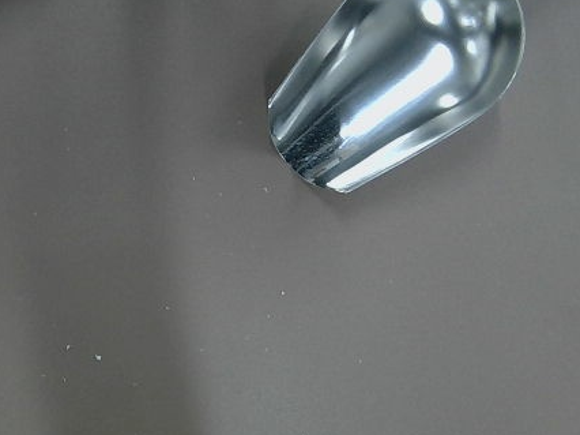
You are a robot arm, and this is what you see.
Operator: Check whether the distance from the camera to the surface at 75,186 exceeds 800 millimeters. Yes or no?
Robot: no
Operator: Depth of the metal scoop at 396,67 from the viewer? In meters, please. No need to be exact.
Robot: I'd estimate 0.36 meters.
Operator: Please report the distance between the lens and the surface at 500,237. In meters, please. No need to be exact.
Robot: 0.39 meters, roughly.
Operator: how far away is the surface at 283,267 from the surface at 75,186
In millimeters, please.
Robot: The distance is about 136 millimeters.
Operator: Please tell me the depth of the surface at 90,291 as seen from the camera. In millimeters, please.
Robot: That's 375 millimeters.
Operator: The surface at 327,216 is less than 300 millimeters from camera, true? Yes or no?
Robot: no
